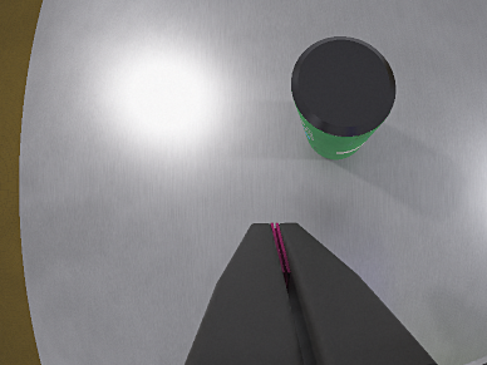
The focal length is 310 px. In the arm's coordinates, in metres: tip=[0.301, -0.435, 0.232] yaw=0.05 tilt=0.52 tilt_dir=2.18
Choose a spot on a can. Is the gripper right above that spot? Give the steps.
Can: pixel (342, 94)
Spot straight below the gripper: (303, 206)
Error right in the picture ≈ 0.028 m
Error up in the picture ≈ 0.061 m
Picture right, in the arm's axes = (cos(yaw), sin(yaw)) = (cos(0.05), sin(0.05)) = (0.999, 0.050)
Picture up, in the arm's axes = (-sin(yaw), cos(yaw)) = (-0.050, 0.999)
Move = error right × picture right + error up × picture up = 0.028 × (0.999, 0.050) + 0.061 × (-0.050, 0.999) = (0.025, 0.062) m
New position = tip + move = (0.301, -0.435) + (0.025, 0.062) = (0.326, -0.373) m
Length of the move = √(0.025² + 0.062²) = 0.067 m
Lined up (within 0.02 m)? 0.067 ≥ 0.02, so no
